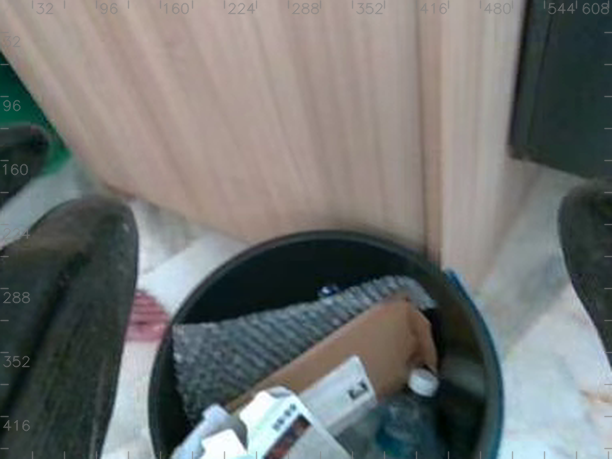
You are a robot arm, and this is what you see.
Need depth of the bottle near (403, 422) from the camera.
~63.4cm

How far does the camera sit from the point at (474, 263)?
~74.9cm

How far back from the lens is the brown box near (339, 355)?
~59.3cm

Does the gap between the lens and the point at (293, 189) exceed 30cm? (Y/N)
Y

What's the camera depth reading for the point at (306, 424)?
~54.2cm

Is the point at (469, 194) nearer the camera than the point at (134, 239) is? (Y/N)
N

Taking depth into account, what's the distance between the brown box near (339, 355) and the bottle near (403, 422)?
~10.5cm

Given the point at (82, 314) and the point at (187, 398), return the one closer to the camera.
the point at (82, 314)

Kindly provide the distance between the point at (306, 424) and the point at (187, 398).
~11.1cm

